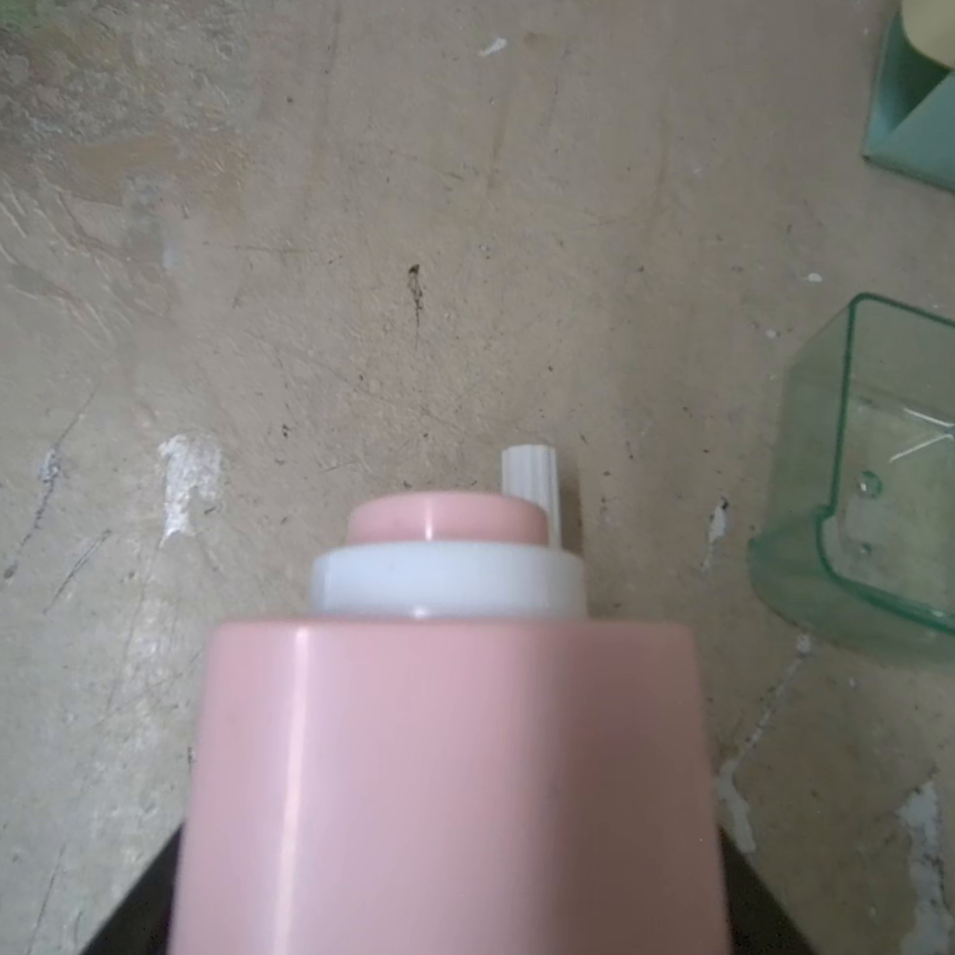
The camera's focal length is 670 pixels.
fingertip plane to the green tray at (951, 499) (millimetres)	72
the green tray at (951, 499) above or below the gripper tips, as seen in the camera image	above
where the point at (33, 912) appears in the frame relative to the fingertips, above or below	below
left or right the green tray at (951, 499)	right
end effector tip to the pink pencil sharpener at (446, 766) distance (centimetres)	4.4
